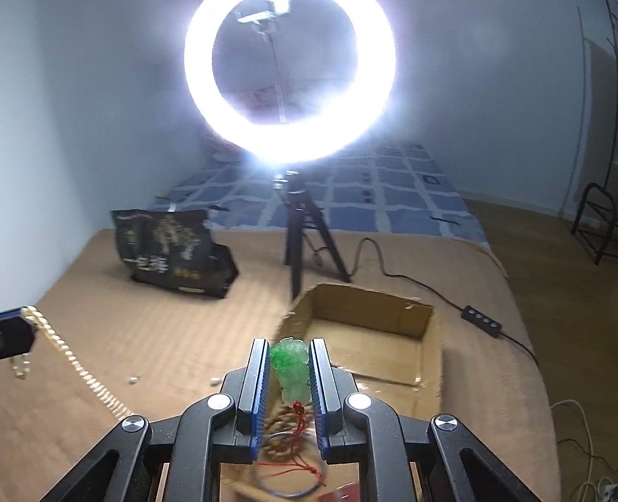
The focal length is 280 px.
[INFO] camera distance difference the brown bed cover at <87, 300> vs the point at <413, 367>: 12.5 cm
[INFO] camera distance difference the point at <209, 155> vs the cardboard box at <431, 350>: 86.4 cm
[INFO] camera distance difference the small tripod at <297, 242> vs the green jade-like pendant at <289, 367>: 27.3 cm
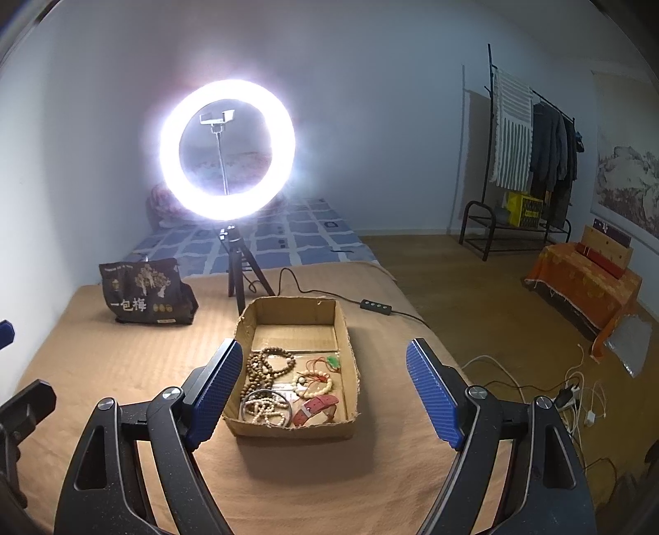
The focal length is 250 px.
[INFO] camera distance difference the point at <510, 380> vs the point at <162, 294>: 23.1 cm
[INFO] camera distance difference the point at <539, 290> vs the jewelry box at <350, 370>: 80.8 cm
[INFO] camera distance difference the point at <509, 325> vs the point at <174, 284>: 51.4 cm
